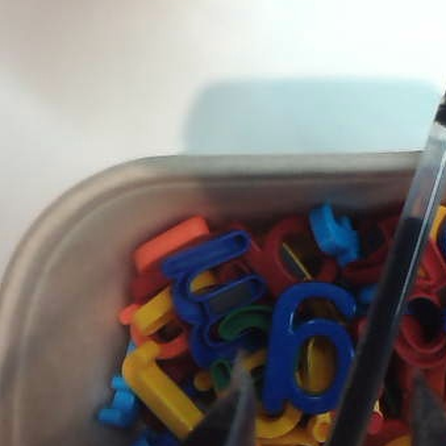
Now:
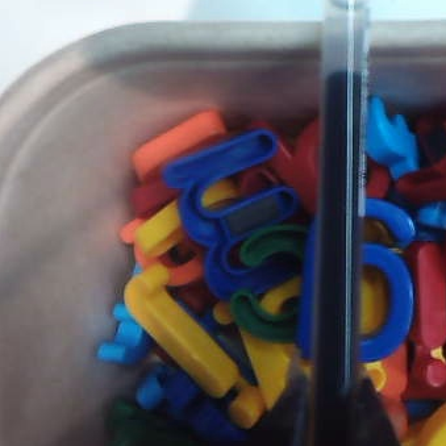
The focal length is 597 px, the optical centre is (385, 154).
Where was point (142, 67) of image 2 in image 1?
[151, 188]
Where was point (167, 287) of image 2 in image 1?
[157, 360]
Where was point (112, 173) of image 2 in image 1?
[117, 267]
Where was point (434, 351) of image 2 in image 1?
[373, 405]
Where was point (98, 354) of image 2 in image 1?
[98, 417]
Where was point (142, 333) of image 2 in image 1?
[135, 400]
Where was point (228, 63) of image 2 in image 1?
[215, 184]
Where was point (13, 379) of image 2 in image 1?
[35, 435]
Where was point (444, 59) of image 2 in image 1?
[373, 180]
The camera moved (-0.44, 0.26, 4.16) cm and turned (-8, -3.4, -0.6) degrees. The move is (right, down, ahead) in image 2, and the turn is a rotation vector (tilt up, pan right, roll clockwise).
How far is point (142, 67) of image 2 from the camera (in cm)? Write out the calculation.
Same point in image 1: (151, 188)
Lens distortion: small
Without the rotation = (151, 188) rotated by (8, 3.4, 0.6) degrees = (191, 102)
Shift in x = 191 - 142 = 49 px
Pixels from centre = 191 - 385 = -194 px
Depth = (focal length × move right - pixels from centre × move ahead) / shift = (597 × (-0.44) - (-194) × 4.16) / 49 = (-262.68 - (-807.04)) / 49 = 544.36 / 49 = 11.1 cm
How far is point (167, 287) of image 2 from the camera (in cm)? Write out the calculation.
Same point in image 1: (157, 360)
Lens distortion: small
Without the rotation = (157, 360) rotated by (8, 3.4, 0.6) degrees = (203, 265)
Shift in x = 203 - 167 = 36 px
Pixels from centre = 203 - 385 = -182 px
Depth = (focal length × move right - pixels from centre × move ahead) / shift = (597 × (-0.44) - (-182) × 4.16) / 36 = (-262.68 - (-757.12)) / 36 = 494.44 / 36 = 13.7 cm
